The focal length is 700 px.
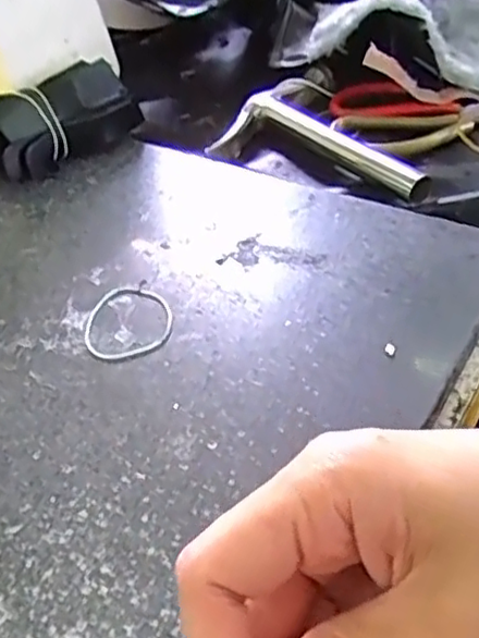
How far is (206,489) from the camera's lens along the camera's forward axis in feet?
1.025

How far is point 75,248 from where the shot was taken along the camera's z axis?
46.0cm

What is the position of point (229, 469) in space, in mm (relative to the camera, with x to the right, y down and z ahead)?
(-5, 69, 319)

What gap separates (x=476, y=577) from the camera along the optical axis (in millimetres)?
151

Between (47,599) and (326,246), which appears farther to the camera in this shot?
(326,246)

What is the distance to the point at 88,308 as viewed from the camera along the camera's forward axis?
0.412 m

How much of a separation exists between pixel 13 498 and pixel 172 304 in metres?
0.142

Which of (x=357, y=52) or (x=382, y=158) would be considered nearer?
(x=382, y=158)

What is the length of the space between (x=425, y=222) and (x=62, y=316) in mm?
229

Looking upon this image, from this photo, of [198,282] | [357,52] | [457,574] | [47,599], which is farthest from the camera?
[357,52]

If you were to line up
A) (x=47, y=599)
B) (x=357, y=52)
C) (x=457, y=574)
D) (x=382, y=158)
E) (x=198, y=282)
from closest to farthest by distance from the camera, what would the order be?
1. (x=457, y=574)
2. (x=47, y=599)
3. (x=198, y=282)
4. (x=382, y=158)
5. (x=357, y=52)

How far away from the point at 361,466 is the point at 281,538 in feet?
0.080

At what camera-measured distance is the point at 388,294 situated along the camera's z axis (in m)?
0.396

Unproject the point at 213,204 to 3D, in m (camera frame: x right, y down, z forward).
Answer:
(-0.017, -0.078, 0.482)

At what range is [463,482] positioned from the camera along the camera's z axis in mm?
155

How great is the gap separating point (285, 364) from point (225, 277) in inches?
3.15

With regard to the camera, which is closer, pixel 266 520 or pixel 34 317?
pixel 266 520

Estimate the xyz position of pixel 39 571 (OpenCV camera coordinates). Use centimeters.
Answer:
(-8.4, 10.6, 29.1)

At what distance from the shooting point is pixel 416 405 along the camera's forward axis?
0.338 meters

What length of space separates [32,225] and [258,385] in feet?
0.724

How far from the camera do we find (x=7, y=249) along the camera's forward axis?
46.5 centimetres

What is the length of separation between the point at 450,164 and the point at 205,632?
1.409 ft

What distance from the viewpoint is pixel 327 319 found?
0.386 meters
